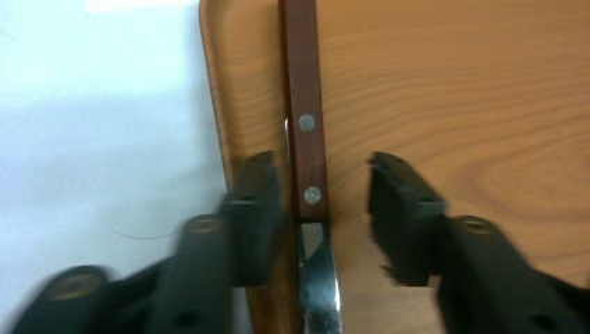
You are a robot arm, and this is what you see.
Depth-wise, which is further back, pixel 41,98 or the knife at pixel 306,160?
pixel 41,98
Which is nearer in depth, pixel 402,245 or pixel 408,39?
pixel 402,245
If you stretched a string from the knife at pixel 306,160 straight to pixel 455,20, how long would it be?
12.3cm
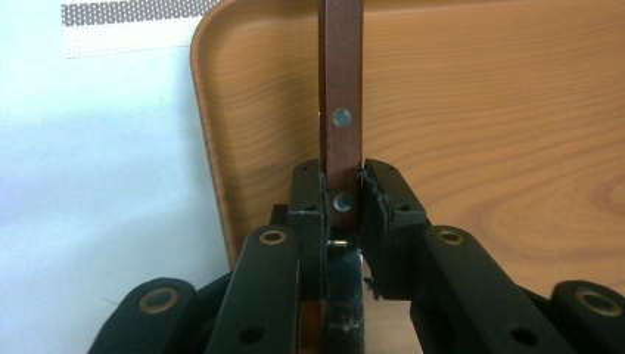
Depth-wise, which is further back, pixel 475,208 or the brown riveted knife handle at pixel 339,89?
pixel 475,208
Which is nearer in depth, pixel 544,257 or pixel 572,16?
pixel 544,257
If you stretched a string from pixel 544,257 straight to the brown riveted knife handle at pixel 339,89, how long would it be?
12.0cm
